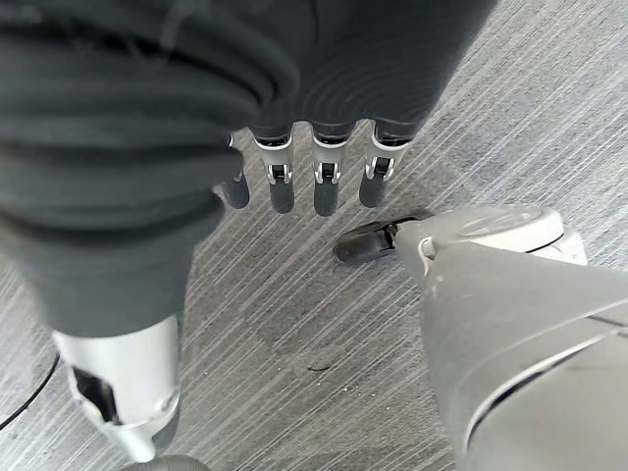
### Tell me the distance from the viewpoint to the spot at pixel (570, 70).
18.8 in

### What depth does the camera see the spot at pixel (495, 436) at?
5.4 in

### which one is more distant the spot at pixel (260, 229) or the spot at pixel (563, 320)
the spot at pixel (260, 229)

